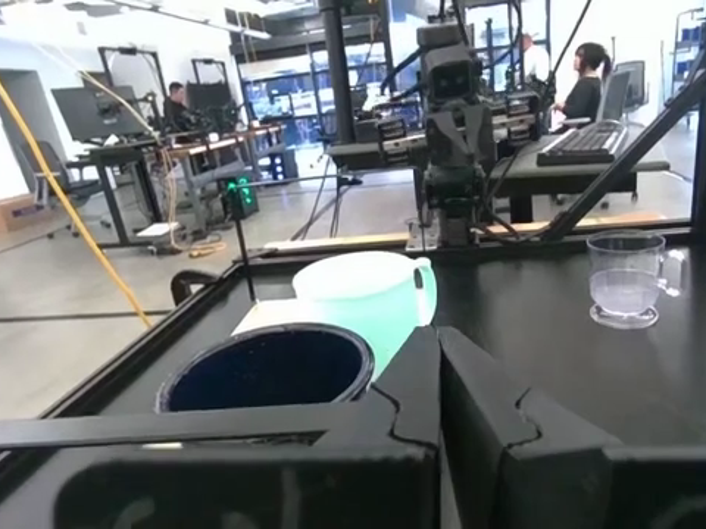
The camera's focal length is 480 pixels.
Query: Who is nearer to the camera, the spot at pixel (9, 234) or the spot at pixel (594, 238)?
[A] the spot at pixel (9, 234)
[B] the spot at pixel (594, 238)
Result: B
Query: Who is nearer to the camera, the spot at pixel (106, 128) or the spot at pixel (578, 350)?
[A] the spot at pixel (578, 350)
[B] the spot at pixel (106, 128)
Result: A
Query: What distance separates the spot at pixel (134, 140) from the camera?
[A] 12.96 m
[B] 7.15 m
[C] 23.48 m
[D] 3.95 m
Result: D
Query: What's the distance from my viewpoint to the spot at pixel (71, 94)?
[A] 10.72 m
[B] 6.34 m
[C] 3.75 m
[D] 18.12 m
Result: C
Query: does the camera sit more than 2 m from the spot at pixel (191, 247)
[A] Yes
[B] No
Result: A
